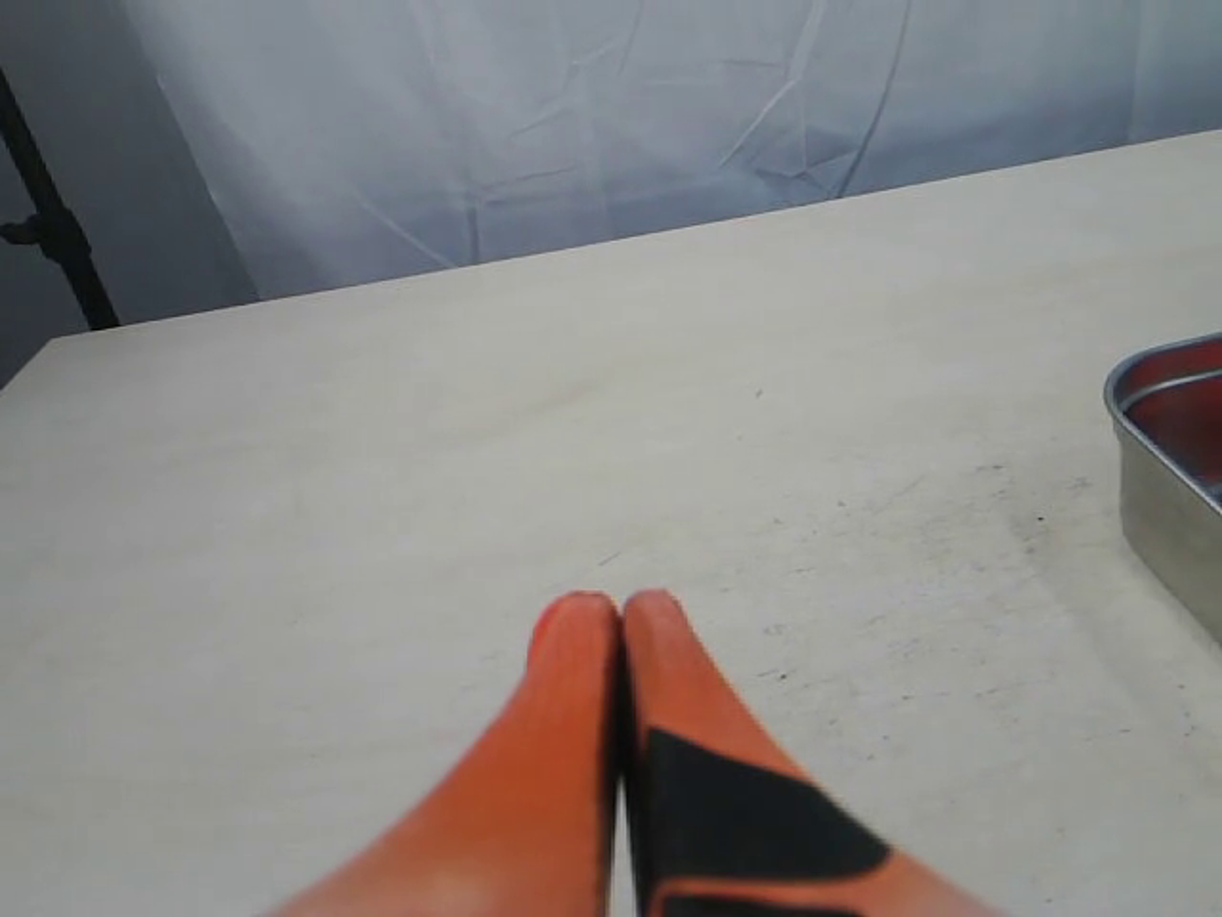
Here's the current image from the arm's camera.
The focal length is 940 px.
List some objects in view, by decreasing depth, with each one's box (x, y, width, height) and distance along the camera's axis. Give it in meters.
- black metal stand: [0, 69, 120, 262], 0.714 m
- white plastic sheet: [124, 0, 1098, 296], 0.710 m
- silver metal container: [1106, 334, 116, 308], 0.354 m

